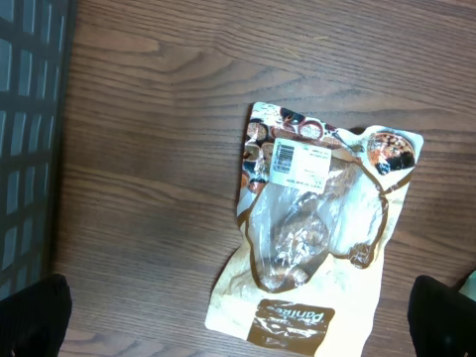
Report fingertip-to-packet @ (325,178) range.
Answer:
about 20.1 cm
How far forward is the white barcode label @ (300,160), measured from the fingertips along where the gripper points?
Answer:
about 18.4 cm
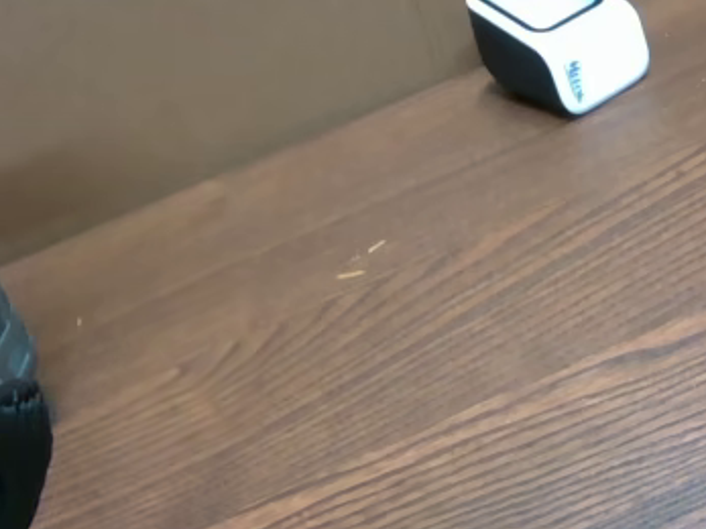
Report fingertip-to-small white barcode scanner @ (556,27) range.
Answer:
about 43.5 cm
